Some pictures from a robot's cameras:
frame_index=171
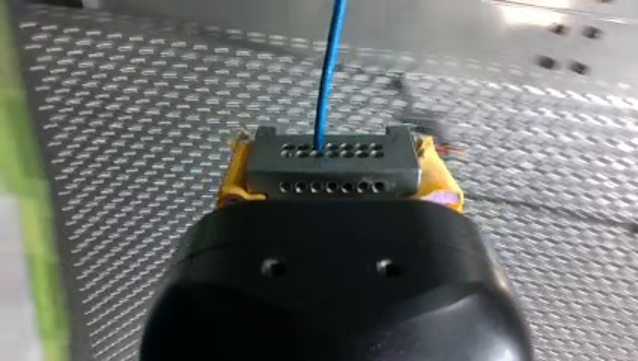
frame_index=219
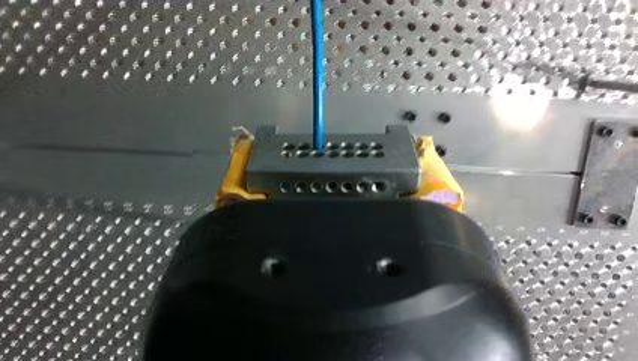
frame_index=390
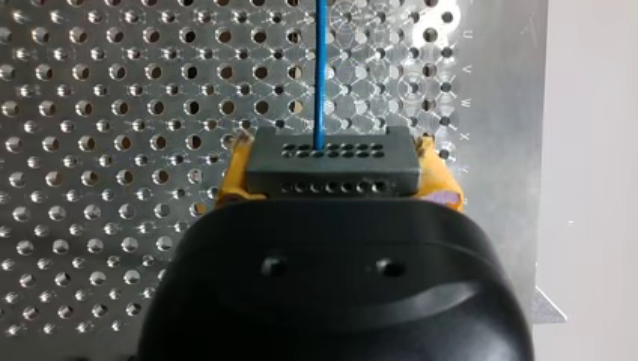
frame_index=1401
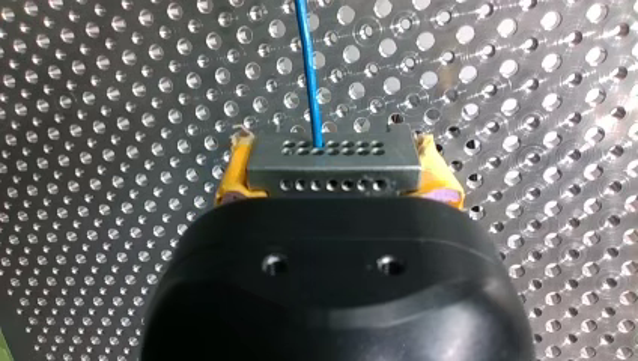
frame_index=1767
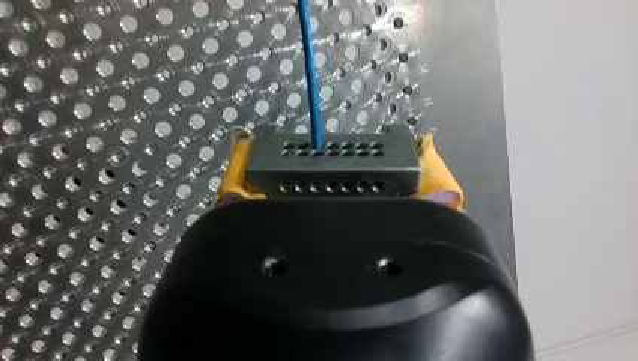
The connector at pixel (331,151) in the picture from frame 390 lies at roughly 12 cm from the camera.
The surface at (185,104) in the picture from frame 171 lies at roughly 45 cm from the camera.
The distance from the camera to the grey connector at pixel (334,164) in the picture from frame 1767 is 11 cm.
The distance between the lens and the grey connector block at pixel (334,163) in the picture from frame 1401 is 11 cm.
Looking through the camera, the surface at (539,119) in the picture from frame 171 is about 44 cm away.
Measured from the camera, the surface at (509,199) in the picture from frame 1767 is 32 cm away.
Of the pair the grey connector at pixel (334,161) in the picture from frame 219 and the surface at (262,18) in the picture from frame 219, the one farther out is the surface at (262,18) in the picture from frame 219.
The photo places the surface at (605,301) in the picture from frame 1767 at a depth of 122 cm.
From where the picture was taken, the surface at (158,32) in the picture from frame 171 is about 42 cm away.
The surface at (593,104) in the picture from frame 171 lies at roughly 43 cm from the camera.
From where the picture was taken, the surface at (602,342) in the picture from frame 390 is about 32 cm away.
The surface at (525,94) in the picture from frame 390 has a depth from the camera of 28 cm.
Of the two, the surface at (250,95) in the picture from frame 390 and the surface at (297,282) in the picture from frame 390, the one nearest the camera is the surface at (297,282) in the picture from frame 390.
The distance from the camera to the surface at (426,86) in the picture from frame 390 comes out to 27 cm.
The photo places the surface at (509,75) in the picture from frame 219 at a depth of 39 cm.
